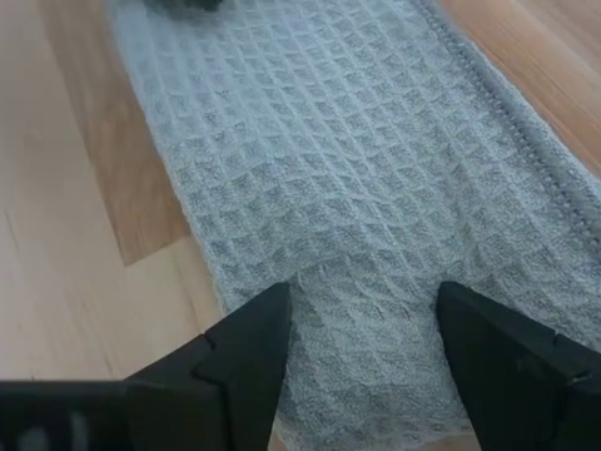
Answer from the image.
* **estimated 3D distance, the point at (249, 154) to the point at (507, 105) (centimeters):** 7.9
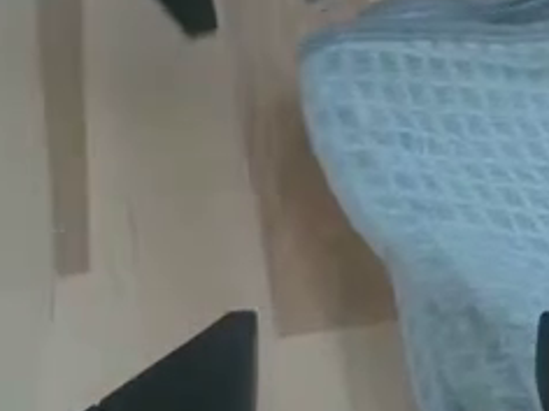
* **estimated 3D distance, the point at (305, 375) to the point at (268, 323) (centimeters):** 1.6
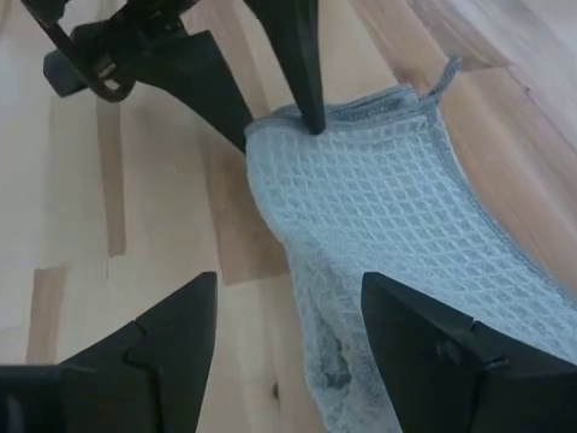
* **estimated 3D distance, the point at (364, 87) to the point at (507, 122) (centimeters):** 8.8
